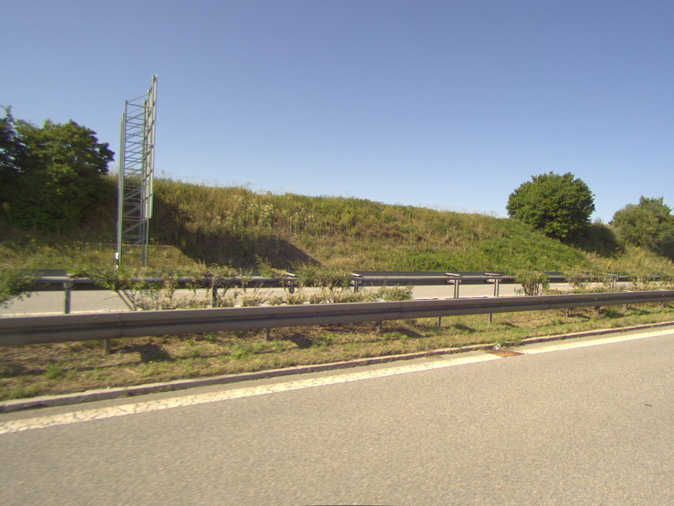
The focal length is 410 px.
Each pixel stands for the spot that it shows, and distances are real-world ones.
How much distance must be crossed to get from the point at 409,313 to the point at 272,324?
2400 mm

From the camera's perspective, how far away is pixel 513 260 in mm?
33476

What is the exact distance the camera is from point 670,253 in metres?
50.1

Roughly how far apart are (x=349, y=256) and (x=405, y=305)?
64.8 feet

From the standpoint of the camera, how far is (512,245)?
3575cm

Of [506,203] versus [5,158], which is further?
[506,203]

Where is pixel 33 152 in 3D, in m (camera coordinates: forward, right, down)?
(20.41, -14.51, -4.62)

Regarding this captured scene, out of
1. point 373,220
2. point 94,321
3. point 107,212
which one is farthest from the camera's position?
point 373,220

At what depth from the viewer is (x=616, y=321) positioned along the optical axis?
932 centimetres

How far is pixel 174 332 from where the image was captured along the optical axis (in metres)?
5.14

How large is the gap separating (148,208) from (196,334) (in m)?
13.4

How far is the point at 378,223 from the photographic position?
30873 millimetres

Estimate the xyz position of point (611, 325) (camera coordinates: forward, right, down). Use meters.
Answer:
(9.15, 6.21, 1.57)

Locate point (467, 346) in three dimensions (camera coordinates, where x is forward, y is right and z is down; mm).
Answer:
(6826, 2184, 1494)

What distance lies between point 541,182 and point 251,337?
139ft

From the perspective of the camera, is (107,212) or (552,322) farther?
(107,212)

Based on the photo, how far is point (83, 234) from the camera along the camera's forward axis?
67.4 ft

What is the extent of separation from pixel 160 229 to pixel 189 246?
6.22 ft

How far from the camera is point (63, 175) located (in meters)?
20.7

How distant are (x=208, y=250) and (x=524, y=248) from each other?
87.4ft

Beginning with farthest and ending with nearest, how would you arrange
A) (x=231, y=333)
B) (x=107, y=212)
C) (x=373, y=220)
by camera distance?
(x=373, y=220), (x=107, y=212), (x=231, y=333)

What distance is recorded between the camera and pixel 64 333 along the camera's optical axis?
4577 mm

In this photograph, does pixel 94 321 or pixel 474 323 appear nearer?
pixel 94 321
